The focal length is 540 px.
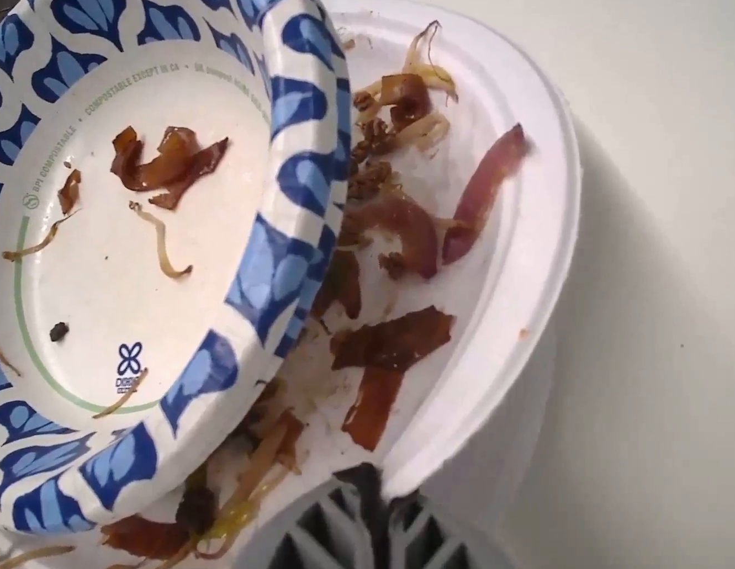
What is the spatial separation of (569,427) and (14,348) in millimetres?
195

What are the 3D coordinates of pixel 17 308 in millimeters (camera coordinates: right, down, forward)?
(-131, 7, 191)

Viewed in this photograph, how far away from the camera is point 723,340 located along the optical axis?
16.5 cm

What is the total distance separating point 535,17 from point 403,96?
12.7cm

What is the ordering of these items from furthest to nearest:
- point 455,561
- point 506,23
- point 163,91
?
1. point 506,23
2. point 163,91
3. point 455,561

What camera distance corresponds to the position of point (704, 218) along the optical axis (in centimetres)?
18.5

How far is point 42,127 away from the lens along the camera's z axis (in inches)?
7.95

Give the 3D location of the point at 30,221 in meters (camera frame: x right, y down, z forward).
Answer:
(-0.131, -0.026, 0.201)

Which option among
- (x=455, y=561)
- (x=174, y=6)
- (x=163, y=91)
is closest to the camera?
(x=455, y=561)

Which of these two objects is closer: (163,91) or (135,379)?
(135,379)

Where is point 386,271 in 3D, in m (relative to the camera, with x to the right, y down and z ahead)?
(0.005, -0.004, 0.152)

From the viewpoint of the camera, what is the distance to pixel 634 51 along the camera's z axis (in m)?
0.228

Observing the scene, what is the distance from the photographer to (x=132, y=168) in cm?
19.7

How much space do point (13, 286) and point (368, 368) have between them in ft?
0.480

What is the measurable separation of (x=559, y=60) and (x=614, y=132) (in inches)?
1.87

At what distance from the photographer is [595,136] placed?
0.213 metres

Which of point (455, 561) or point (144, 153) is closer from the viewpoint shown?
point (455, 561)

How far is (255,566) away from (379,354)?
74 mm

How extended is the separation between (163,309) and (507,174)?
11.6 cm

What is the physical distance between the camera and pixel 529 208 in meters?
0.130

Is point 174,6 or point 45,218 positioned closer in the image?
point 174,6

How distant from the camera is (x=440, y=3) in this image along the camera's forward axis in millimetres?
274

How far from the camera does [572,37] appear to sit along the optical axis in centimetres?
24.0
